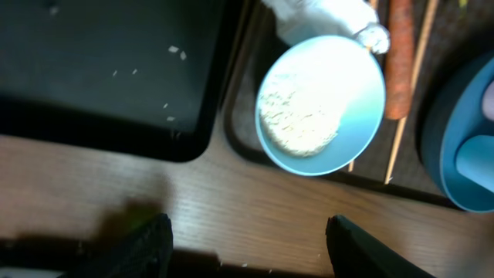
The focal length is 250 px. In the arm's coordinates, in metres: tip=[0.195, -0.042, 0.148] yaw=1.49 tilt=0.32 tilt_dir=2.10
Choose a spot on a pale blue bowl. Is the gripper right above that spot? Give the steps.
Pale blue bowl: at (356, 69)
Spot straight below the gripper: (205, 132)
Offset right in the image ≈ 0.133 m
Offset up in the image ≈ 0.059 m
Image right, in the arm's axes = (cos(yaw), sin(yaw)) = (cos(1.49), sin(1.49)) = (0.081, 0.997)
Image up, in the arm's axes = (-sin(yaw), cos(yaw)) = (-0.997, 0.081)
Move = offset right × image right + offset up × image up = 0.133 × (0.081, 0.997) + 0.059 × (-0.997, 0.081) = (-0.048, 0.137) m
Target = tip + move = (0.195, -0.042) + (-0.048, 0.137) = (0.147, 0.095) m
Distance to move = √((-0.048)² + 0.137²) = 0.145 m
Lined up (within 0.02 m)? 0.145 ≥ 0.02, so no
